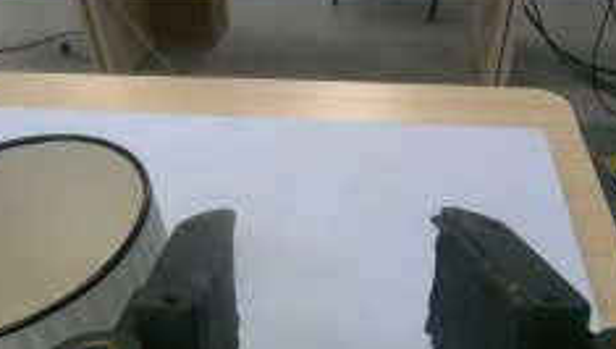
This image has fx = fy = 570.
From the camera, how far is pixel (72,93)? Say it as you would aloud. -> Four hundred sixty-seven millimetres
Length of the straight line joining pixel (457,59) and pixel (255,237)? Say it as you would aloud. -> One thousand eight hundred two millimetres
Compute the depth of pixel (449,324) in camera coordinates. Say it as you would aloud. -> Ninety-one millimetres
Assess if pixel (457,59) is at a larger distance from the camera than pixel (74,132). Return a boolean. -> True
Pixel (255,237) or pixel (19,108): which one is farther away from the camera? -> Pixel (19,108)
